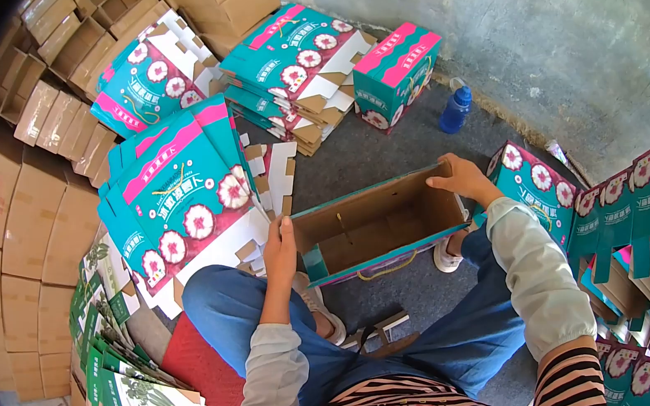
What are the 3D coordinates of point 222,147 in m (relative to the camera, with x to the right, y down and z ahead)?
(-0.276, -0.153, 0.641)

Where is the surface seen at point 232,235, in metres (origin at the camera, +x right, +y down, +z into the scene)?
(-0.248, 0.084, 0.645)

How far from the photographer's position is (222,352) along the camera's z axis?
346 mm

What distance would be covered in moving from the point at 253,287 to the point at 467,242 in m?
0.491

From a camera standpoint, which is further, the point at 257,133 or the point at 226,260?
the point at 257,133

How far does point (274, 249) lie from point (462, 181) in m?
0.336

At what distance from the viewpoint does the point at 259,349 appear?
324 millimetres

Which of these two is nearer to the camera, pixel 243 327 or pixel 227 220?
pixel 243 327

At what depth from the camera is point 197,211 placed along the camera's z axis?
629 millimetres

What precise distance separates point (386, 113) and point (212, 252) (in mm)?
648

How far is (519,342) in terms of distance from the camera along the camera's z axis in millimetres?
278

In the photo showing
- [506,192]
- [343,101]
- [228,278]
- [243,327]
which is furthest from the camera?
[343,101]

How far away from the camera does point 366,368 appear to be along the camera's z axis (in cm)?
37.5

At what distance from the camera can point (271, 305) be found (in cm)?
37.6

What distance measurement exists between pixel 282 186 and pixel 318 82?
37.6cm

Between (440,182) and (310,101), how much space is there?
54.6 cm

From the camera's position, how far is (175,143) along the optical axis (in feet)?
2.008

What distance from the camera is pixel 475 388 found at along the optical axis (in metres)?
0.314

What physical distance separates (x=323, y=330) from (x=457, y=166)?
19.10 inches

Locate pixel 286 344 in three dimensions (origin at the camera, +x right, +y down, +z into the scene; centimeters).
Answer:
(-6.0, 20.4, 32.7)

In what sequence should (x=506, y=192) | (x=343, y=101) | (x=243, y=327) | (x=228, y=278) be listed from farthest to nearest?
(x=343, y=101) → (x=506, y=192) → (x=228, y=278) → (x=243, y=327)

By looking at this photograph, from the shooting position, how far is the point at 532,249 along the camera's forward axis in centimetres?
24.6

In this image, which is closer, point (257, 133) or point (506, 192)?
point (506, 192)
